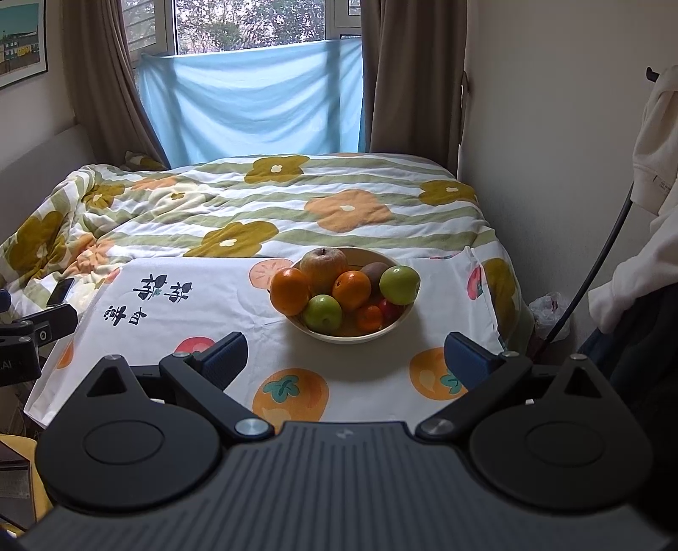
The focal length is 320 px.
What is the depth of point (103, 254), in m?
0.889
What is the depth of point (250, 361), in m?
0.392
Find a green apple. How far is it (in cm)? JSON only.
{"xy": [398, 284], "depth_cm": 41.1}
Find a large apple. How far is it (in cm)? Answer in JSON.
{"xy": [323, 265], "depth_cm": 45.4}
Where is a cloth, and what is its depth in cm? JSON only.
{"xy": [295, 98], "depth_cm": 153.5}
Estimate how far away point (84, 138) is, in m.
1.260
